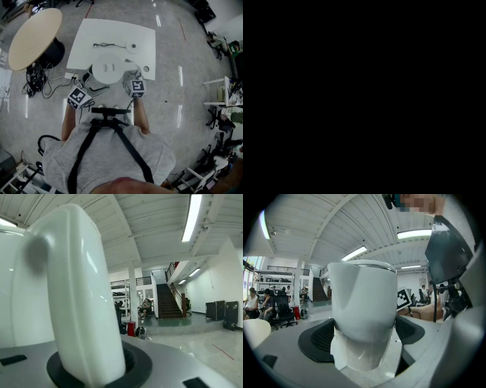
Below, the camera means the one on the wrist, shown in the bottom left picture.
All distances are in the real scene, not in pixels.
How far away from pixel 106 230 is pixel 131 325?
8.118ft

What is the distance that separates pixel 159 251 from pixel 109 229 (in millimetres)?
1638

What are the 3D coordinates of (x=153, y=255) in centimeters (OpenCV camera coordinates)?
(105.7, -113.9, 265.1)

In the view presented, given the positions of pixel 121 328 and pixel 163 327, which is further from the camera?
pixel 163 327

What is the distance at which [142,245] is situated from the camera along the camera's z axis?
2167mm

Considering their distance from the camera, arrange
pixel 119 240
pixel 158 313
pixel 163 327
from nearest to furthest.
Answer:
pixel 119 240 < pixel 163 327 < pixel 158 313

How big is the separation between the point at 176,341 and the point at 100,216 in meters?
3.200

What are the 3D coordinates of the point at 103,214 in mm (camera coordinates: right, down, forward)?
(-270, -1349, 1194)

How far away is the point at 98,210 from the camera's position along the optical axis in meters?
1.098

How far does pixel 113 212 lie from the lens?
3.906ft

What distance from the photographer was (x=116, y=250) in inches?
91.30

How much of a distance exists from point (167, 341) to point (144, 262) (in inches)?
96.01

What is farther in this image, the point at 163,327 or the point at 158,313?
the point at 158,313

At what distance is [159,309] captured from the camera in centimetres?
393.3

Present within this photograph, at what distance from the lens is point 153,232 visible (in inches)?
62.35

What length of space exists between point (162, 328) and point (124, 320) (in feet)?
4.082

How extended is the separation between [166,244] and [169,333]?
8.389 feet

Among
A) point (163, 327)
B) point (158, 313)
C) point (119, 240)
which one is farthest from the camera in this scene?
point (158, 313)

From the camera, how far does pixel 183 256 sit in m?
2.468

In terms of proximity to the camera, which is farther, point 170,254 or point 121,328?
point 170,254

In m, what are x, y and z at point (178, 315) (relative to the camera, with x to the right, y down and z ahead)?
(2.585, 1.082, 3.599)

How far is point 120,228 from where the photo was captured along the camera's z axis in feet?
5.170

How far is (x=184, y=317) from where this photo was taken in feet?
11.418
